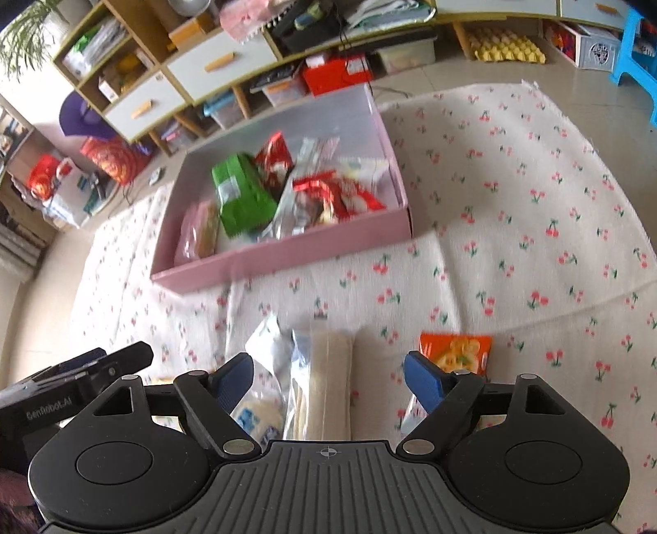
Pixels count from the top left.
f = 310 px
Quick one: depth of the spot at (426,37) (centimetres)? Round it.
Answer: The depth of the spot at (426,37) is 74 centimetres.
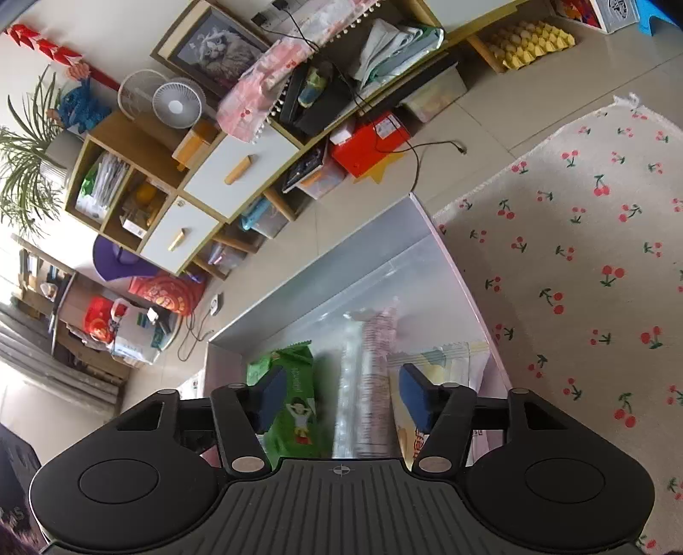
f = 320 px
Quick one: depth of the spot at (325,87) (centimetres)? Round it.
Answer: The depth of the spot at (325,87) is 72 centimetres.
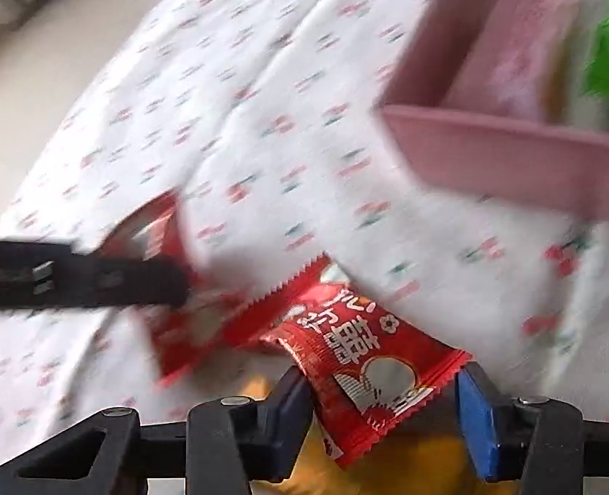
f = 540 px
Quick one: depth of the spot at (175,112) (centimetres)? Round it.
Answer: The depth of the spot at (175,112) is 33 centimetres.
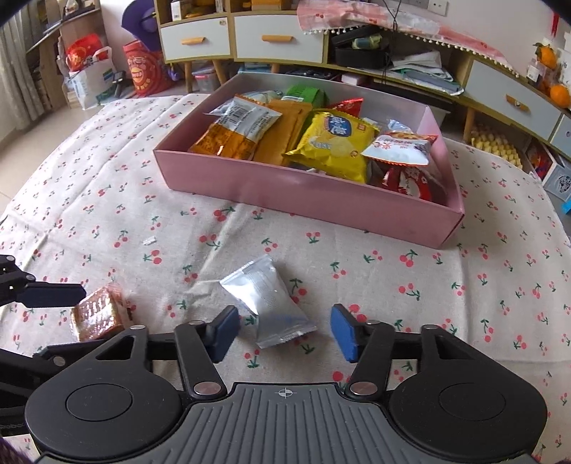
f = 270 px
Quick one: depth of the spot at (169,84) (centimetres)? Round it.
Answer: The depth of the spot at (169,84) is 117 centimetres.
